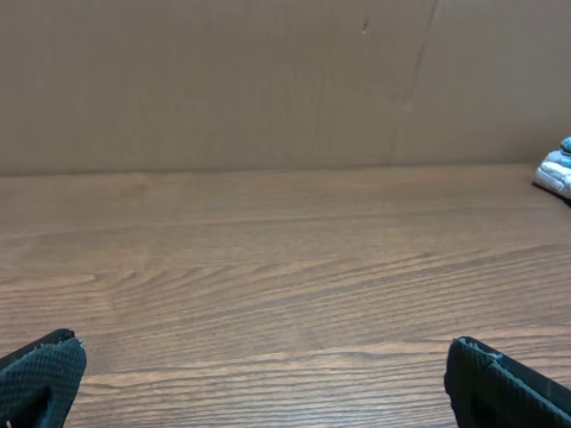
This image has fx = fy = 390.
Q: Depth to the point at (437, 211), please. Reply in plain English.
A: From where the picture was taken, the point at (437, 211) is about 54.8 cm away.
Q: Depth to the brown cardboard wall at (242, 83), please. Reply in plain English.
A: From where the picture was taken, the brown cardboard wall at (242, 83) is about 54.7 cm away.
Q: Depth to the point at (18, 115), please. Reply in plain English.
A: From where the picture was taken, the point at (18, 115) is about 50.7 cm away.
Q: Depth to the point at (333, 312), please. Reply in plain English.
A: From where the picture was taken, the point at (333, 312) is about 35.4 cm away.
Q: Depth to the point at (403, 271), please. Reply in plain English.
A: From where the picture was taken, the point at (403, 271) is about 41.8 cm away.
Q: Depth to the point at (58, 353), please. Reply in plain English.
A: From where the picture was taken, the point at (58, 353) is about 8.3 cm away.
